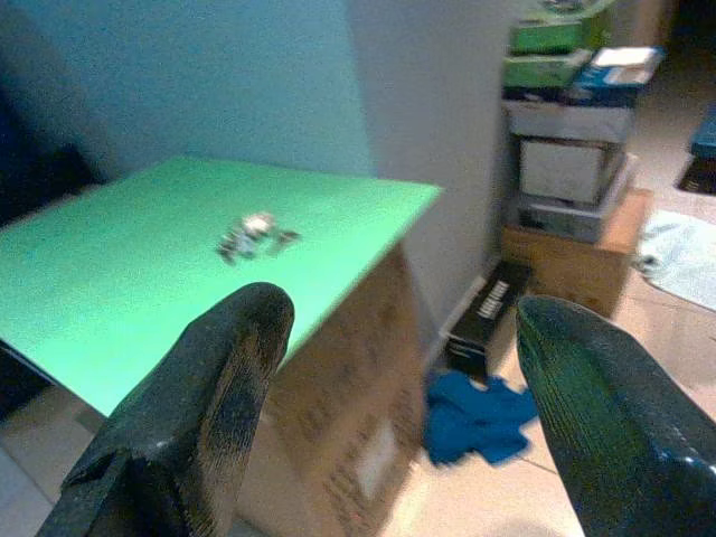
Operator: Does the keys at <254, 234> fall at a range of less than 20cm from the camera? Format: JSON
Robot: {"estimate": false}
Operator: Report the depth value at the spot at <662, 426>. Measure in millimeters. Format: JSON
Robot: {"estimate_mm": 61}
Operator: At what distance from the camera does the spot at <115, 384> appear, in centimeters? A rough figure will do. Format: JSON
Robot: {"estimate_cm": 41}
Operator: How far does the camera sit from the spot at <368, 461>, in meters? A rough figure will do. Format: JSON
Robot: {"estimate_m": 0.70}
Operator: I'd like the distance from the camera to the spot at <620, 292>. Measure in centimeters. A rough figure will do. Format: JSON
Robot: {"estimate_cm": 103}
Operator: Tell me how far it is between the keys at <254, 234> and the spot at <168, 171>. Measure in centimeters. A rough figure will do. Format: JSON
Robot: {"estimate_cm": 40}
